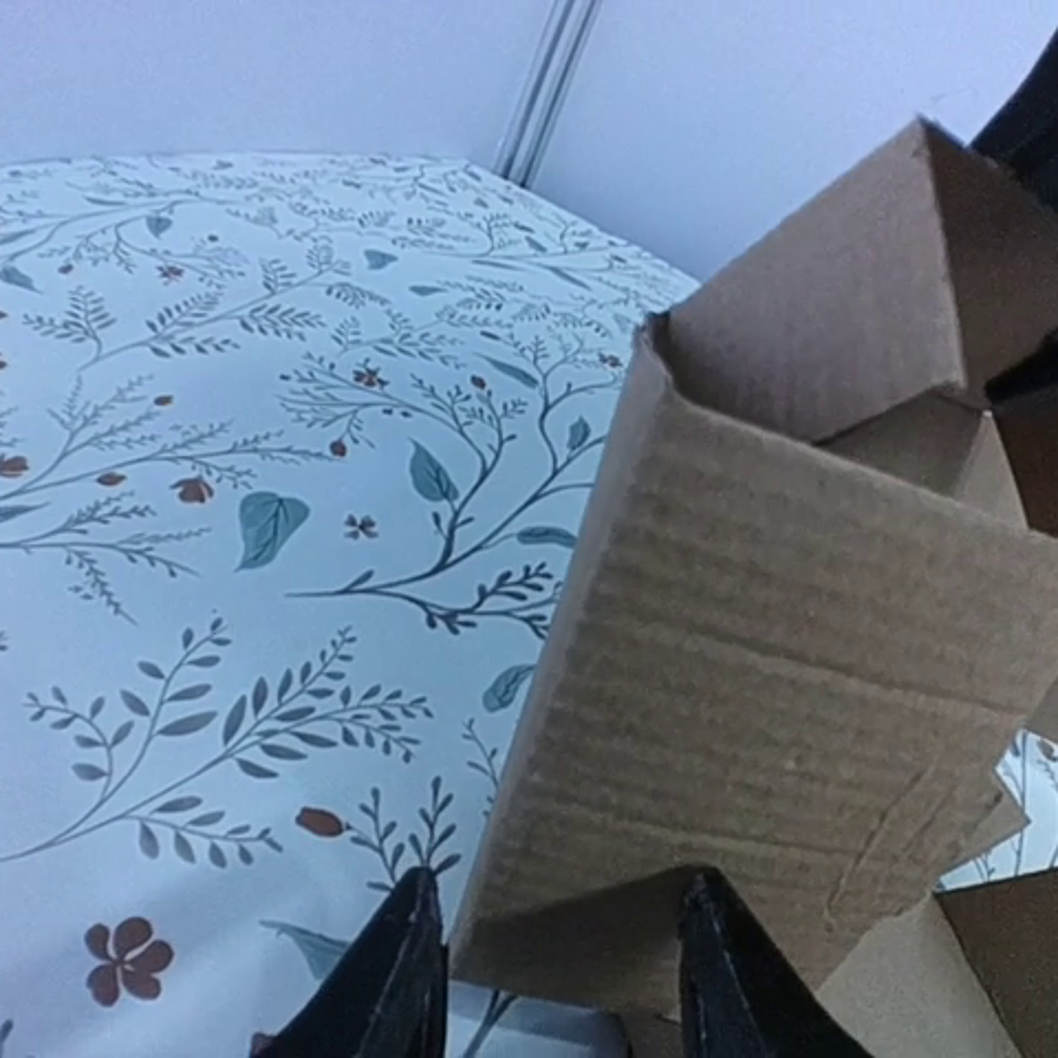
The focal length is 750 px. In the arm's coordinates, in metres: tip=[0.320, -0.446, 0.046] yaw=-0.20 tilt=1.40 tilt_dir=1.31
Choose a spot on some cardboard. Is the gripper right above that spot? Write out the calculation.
Cardboard: at (801, 651)
Going straight down, the gripper lands at: (565, 906)
Gap right in the picture ≈ 0.008 m
Gap up in the picture ≈ 0.007 m
Picture right, in the arm's axes = (cos(yaw), sin(yaw)) = (cos(-0.20), sin(-0.20)) = (0.980, -0.199)
Picture up, in the arm's axes = (-sin(yaw), cos(yaw)) = (0.199, 0.980)
Move = gap right × picture right + gap up × picture up = 0.008 × (0.980, -0.199) + 0.007 × (0.199, 0.980) = (0.009, 0.005) m
New position = tip + move = (0.320, -0.446) + (0.009, 0.005) = (0.329, -0.441) m
Distance to move = √(0.009² + 0.005²) = 0.010 m
Lined up (within 0.02 m)? 0.010 < 0.02, so yes
